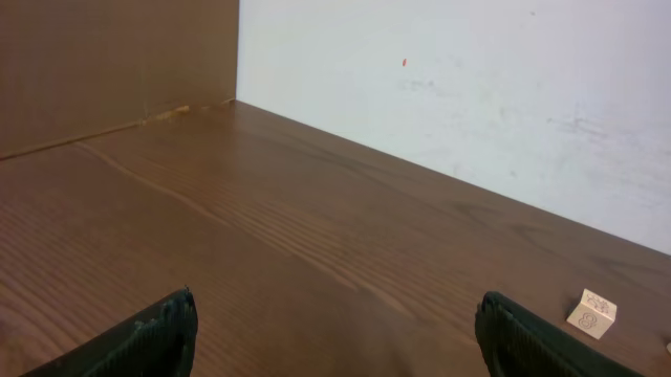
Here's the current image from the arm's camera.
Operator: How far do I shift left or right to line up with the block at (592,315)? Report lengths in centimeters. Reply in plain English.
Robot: Lining my fingers up with the block at (592,315) takes a sideways move of 25.1 centimeters right.
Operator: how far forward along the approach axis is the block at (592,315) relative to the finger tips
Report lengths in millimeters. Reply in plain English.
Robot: Looking down the gripper's axis, the fingertips are behind the block at (592,315) by 172 millimeters.
